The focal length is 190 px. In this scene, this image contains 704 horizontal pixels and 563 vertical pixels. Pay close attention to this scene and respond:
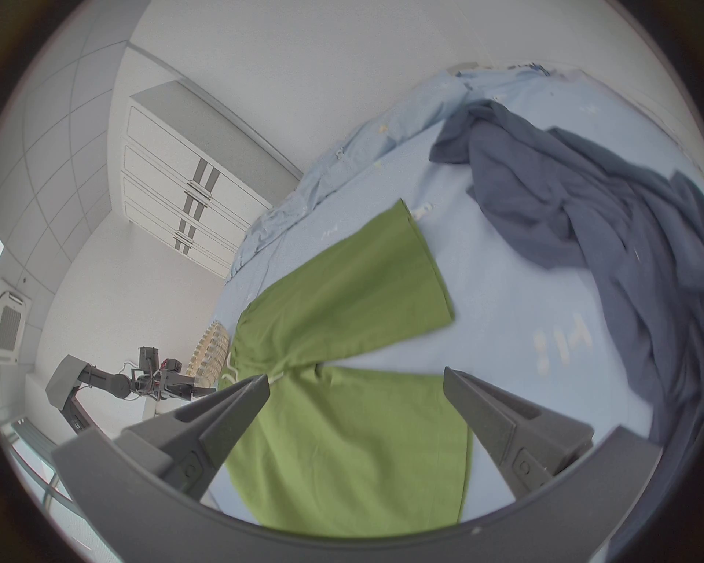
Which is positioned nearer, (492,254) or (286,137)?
(492,254)

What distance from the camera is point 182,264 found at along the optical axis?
212.7 cm

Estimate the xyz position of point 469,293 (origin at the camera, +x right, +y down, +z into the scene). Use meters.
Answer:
(0.113, 0.011, 0.163)

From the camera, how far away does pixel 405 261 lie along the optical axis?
8.30 inches

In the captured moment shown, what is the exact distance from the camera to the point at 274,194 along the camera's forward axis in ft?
4.352

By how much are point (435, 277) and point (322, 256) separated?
0.235 m

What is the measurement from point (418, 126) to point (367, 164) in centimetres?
17.7

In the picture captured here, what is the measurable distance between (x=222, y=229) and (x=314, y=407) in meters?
1.855

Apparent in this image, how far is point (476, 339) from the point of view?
0.455ft

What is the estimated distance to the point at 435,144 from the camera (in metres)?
0.229

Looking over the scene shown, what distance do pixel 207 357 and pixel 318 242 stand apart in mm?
435

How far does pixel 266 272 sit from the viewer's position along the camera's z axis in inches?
24.31

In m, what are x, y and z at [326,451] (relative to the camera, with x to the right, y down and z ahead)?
(-0.025, 0.174, 0.154)

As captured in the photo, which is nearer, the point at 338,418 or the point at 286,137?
the point at 338,418

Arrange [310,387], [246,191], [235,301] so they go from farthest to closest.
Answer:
[246,191], [235,301], [310,387]

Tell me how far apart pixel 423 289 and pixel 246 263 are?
105.5 centimetres

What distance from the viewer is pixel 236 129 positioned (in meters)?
1.163

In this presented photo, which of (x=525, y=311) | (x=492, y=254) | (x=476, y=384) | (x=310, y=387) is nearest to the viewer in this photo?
(x=476, y=384)

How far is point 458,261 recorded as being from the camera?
18.7cm

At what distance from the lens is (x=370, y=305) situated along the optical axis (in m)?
0.228

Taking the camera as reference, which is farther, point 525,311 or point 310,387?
point 310,387

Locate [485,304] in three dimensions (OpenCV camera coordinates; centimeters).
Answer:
(12.0, 2.0, 14.7)

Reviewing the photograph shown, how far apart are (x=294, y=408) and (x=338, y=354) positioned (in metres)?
0.091
